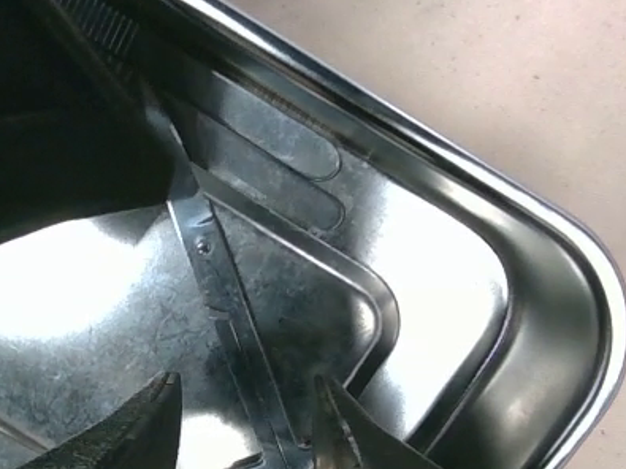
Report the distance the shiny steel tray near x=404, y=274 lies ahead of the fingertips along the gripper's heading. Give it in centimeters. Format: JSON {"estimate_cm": 3.1}
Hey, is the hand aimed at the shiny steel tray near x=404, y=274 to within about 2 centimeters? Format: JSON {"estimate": false}
